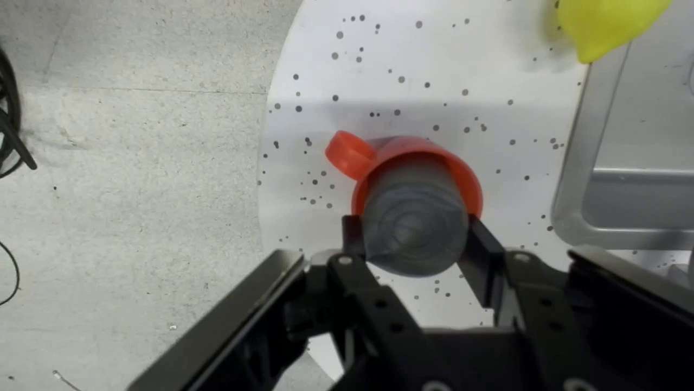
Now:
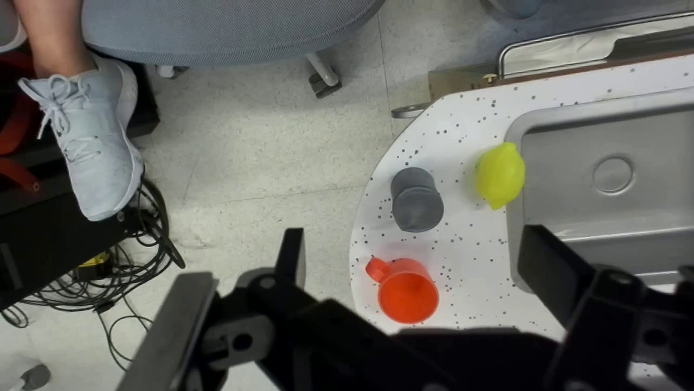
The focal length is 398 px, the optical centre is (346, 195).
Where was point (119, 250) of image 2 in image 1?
out of view
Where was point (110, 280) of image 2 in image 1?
out of view
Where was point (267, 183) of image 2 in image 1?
[170, 70]
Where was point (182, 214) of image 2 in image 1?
[41, 96]
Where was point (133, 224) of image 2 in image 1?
out of view
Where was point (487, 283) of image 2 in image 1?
[506, 219]
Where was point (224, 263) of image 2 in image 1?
[101, 173]
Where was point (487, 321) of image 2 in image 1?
hidden
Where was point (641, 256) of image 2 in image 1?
out of view
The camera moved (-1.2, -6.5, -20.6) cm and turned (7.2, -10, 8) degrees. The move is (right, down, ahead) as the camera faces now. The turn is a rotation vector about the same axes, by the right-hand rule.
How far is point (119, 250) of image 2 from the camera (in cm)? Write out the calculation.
Match in image 1: out of view, so can't triangulate
Depth by eye ≈ 112.6 cm
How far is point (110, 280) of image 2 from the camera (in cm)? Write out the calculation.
Match in image 1: out of view, so can't triangulate
Depth by eye ≈ 115.5 cm
